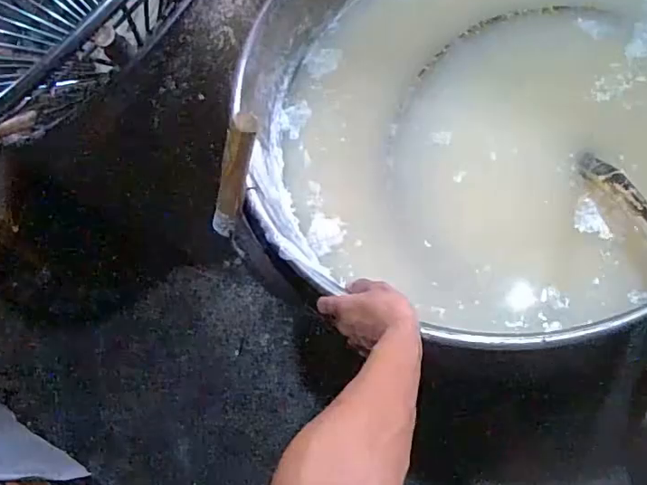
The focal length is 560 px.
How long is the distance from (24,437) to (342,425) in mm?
1276

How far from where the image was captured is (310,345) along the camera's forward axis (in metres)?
1.518

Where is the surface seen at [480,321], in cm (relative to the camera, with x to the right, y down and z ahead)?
(20.4, 10.5, 71.2)

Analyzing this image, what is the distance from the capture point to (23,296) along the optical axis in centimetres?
129.6

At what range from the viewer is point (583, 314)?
2.160 feet

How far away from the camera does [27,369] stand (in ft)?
4.426

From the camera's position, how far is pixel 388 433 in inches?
15.47

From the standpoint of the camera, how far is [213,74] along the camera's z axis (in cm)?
103.9

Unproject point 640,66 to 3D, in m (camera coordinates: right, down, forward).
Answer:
(0.483, -0.281, 0.739)

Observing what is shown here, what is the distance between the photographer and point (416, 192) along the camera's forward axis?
81.5 cm

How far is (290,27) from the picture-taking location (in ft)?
2.892

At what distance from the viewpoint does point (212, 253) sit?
1.488 meters

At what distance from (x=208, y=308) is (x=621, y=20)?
120.9 cm

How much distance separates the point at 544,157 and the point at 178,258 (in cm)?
101.2

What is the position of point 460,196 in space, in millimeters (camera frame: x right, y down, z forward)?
(197, -67, 789)
